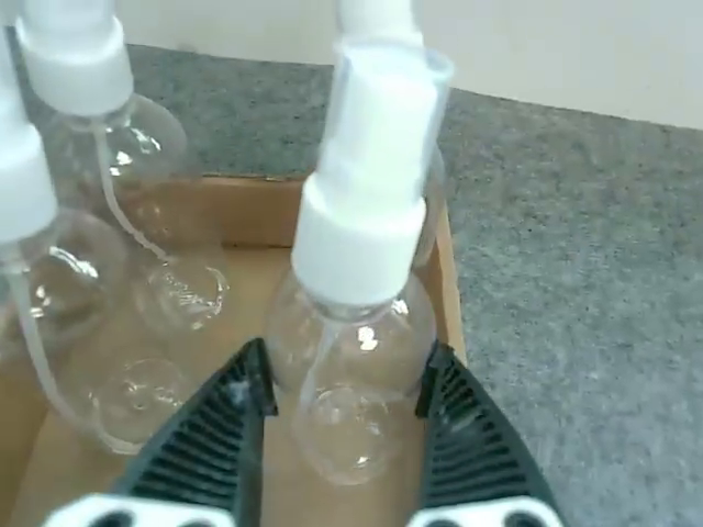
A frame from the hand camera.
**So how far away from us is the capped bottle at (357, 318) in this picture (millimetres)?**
103 millimetres

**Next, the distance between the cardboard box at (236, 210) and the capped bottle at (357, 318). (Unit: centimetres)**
13 centimetres

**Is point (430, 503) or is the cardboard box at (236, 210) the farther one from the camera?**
the cardboard box at (236, 210)

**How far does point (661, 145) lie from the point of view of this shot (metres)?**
0.29 metres

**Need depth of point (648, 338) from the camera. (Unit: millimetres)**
215 millimetres

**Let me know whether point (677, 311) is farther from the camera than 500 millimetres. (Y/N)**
N

